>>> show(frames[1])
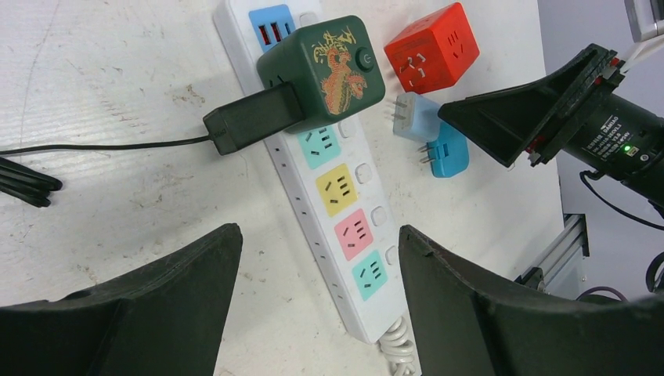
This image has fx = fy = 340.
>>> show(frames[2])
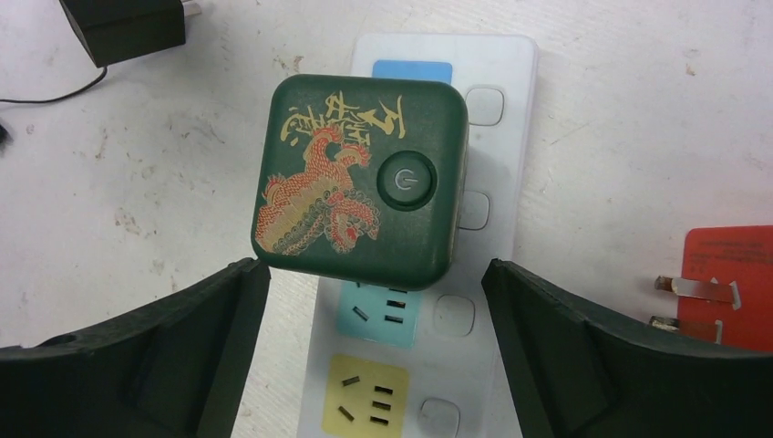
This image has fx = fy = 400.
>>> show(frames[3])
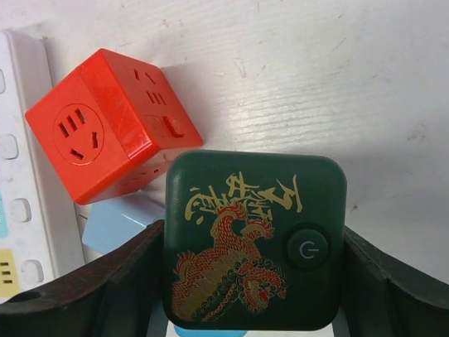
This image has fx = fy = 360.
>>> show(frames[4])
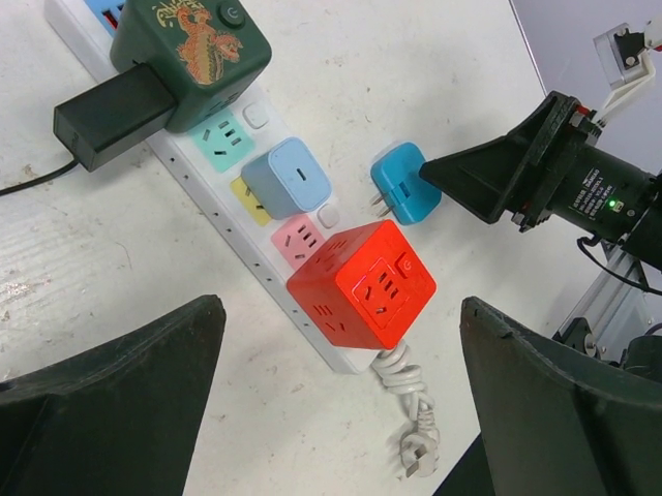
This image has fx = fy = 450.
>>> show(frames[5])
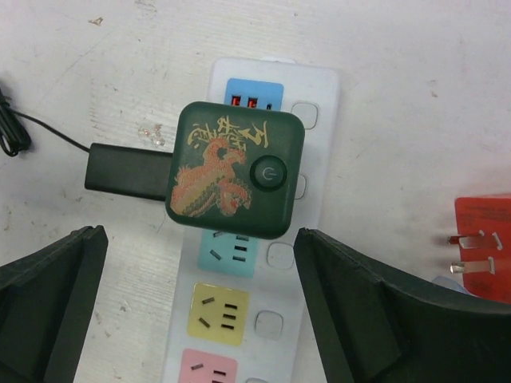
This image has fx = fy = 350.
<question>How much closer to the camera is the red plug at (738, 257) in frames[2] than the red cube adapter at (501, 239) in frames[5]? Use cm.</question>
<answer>5 cm</answer>
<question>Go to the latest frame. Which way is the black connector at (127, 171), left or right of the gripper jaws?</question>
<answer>left</answer>
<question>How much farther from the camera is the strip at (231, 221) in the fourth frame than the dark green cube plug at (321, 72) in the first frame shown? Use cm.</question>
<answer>9 cm</answer>
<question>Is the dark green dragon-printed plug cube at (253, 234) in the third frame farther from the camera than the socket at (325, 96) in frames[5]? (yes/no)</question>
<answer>no</answer>
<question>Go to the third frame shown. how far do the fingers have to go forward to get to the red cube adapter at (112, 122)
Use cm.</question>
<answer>5 cm</answer>
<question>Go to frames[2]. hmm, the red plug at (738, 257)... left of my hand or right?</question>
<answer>right</answer>
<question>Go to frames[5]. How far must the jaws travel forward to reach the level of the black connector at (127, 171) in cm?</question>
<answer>4 cm</answer>
